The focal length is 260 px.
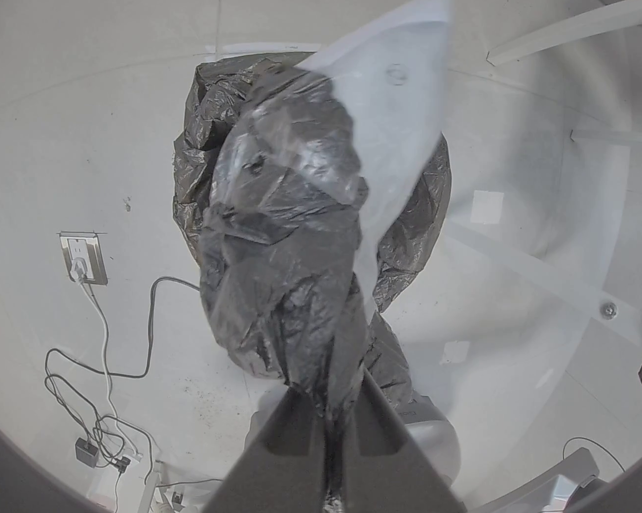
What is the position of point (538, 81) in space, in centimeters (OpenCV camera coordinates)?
(49.2, -37.8, 37.4)

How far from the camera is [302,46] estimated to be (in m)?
0.34

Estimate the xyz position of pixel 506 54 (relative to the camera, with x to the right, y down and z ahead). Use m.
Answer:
(0.364, -0.383, 0.329)

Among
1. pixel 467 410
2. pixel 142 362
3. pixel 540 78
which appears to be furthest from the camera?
pixel 467 410

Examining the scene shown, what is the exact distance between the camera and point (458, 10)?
315mm

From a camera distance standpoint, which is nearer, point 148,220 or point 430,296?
point 148,220

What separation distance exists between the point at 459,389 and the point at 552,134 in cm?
75.9

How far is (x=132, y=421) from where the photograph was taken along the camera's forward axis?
0.64m

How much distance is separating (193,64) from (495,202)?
0.66 meters

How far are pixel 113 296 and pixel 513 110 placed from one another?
0.96 meters

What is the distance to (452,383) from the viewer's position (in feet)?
2.22

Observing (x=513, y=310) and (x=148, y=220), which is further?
(x=513, y=310)

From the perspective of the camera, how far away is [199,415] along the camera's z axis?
63.5cm

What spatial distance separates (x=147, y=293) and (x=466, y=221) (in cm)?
68.9

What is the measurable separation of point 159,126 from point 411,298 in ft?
1.98

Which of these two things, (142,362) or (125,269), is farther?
(142,362)

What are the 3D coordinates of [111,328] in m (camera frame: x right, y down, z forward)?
(-0.502, 0.187, 0.508)

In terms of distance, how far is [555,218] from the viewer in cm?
51.5

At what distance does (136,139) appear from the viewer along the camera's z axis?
0.37m

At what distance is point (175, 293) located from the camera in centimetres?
48.3

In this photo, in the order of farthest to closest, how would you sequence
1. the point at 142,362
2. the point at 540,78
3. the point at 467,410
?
the point at 467,410
the point at 142,362
the point at 540,78

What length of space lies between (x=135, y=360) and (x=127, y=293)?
20.5cm

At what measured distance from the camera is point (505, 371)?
70.6 centimetres
